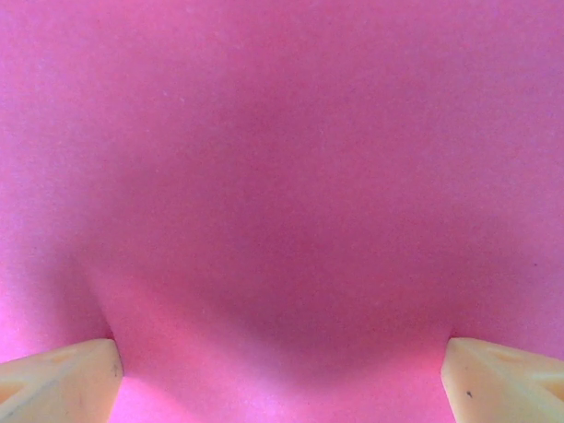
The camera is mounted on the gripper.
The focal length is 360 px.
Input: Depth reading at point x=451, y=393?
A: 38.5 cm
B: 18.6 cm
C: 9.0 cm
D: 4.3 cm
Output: C
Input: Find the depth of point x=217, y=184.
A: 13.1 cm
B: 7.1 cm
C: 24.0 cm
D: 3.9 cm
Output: B
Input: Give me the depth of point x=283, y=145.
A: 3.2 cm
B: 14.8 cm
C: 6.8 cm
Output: C
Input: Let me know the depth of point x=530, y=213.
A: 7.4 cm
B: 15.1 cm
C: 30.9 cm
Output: A
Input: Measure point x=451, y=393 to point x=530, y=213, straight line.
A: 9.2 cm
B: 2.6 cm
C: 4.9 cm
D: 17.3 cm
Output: C
